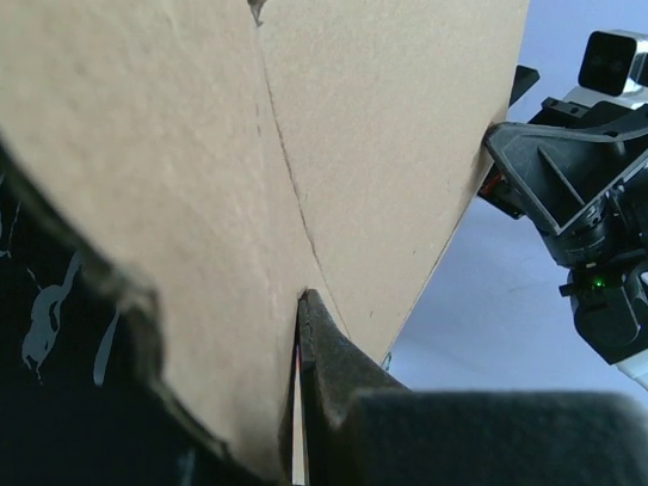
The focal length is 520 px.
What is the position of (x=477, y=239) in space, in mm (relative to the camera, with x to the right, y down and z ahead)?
(247, -6, 842)

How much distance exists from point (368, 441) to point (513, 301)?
85.6 cm

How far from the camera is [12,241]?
0.111 meters

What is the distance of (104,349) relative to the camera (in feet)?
0.489

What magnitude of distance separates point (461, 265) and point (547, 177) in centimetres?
55.3

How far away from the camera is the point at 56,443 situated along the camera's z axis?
3.1 centimetres

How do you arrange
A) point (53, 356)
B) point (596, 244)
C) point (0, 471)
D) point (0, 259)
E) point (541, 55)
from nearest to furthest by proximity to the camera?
point (0, 471), point (0, 259), point (53, 356), point (596, 244), point (541, 55)

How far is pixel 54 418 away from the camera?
3.2 centimetres

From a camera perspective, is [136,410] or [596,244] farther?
[596,244]

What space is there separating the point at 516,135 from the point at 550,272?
577 mm

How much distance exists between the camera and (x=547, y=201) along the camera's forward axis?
318 mm

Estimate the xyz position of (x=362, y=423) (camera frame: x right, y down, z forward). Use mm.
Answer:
(3, 12, 36)

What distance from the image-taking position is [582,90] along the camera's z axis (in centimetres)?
40.7

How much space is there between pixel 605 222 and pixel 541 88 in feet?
1.547

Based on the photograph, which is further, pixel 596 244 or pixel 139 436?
pixel 596 244

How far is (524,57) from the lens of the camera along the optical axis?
806 millimetres

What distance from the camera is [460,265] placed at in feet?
2.801

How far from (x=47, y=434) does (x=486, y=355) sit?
0.889 meters

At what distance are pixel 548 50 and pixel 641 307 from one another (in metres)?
0.520

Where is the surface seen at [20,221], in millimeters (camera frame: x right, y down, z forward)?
(-68, -5, 112)

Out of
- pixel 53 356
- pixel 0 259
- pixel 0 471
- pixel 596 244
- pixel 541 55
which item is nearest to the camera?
pixel 0 471

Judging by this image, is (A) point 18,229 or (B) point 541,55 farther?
(B) point 541,55

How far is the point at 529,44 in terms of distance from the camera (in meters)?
0.802
